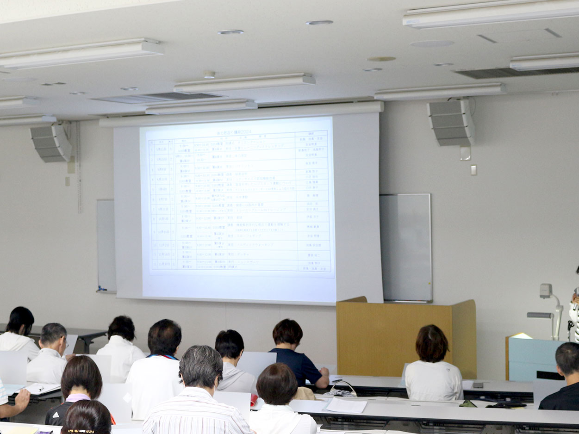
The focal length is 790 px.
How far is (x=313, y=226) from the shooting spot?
851cm

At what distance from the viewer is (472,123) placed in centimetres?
777

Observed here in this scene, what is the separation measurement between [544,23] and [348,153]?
3.67m

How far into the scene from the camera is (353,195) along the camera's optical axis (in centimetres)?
819

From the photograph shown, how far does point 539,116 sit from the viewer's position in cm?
766

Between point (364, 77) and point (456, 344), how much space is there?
2.54 meters

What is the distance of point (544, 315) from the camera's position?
7100 mm

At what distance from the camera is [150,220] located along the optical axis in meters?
9.28

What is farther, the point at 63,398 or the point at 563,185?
the point at 563,185

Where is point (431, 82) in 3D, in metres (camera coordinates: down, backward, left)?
(-1.18, -6.99, -1.24)

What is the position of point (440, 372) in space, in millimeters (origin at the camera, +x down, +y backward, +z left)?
(1023, -5310, -991)

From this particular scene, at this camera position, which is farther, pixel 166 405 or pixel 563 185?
pixel 563 185

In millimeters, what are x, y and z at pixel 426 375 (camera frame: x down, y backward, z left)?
(1047, -5333, -908)

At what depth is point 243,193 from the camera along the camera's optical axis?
8.80m

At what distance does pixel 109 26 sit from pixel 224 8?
2.52ft

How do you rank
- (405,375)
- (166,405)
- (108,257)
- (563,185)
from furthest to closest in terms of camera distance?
(108,257)
(563,185)
(405,375)
(166,405)

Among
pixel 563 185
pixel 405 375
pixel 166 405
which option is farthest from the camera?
pixel 563 185

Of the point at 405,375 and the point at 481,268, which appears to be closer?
the point at 405,375

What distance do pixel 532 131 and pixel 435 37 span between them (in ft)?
10.1

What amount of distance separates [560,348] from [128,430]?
2758 mm

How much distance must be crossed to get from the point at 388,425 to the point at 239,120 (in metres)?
4.59

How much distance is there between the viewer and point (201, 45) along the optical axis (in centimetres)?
504

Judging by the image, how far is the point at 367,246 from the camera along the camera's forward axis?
26.8 feet
